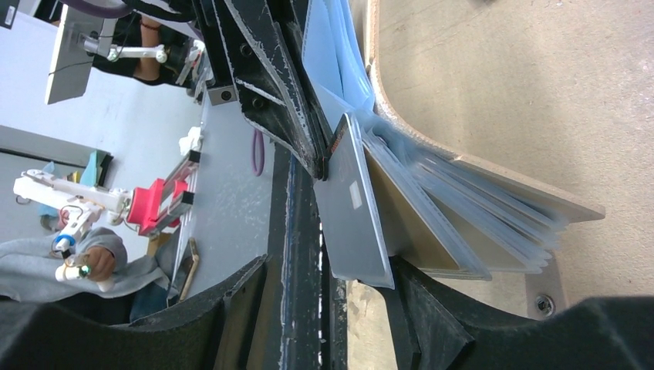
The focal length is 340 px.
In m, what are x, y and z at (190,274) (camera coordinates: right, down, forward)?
(-0.277, 0.166, 0.650)

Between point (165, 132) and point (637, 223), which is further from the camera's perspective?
point (165, 132)

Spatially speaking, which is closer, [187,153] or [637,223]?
[637,223]

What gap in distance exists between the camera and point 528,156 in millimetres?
202

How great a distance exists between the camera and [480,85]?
241 mm

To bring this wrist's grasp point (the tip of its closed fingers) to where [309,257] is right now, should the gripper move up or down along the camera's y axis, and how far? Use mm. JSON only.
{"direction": "down", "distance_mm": 38}

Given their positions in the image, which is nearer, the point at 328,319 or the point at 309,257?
the point at 328,319

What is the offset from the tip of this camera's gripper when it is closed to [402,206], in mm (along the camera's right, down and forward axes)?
(26, -30, -35)

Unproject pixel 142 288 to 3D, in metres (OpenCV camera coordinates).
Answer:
(-0.603, 0.316, 1.049)

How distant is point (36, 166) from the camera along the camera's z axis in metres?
2.493

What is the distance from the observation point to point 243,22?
150 millimetres

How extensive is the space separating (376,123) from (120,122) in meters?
3.160

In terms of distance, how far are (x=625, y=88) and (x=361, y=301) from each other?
0.230 metres

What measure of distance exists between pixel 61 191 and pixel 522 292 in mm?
995

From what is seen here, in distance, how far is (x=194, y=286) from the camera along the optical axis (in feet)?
2.093

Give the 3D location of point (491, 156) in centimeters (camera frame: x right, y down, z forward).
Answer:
(10.6, -2.2, 22.2)

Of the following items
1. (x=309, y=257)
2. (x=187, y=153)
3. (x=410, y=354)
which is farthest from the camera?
(x=187, y=153)

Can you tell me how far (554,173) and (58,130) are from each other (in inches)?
125.47

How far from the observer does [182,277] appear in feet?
2.229

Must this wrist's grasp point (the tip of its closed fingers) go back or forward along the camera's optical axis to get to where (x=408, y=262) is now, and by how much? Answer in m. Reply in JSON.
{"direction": "back", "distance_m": 0.021}

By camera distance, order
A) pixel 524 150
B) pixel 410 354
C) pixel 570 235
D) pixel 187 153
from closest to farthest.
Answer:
pixel 410 354 < pixel 570 235 < pixel 524 150 < pixel 187 153

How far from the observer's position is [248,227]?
50.0 centimetres

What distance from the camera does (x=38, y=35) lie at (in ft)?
8.344

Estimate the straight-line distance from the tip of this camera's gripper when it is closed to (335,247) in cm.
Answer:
1.3

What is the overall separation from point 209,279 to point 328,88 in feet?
1.810

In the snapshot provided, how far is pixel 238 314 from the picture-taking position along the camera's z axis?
0.090 meters

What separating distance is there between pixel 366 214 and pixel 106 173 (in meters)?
3.004
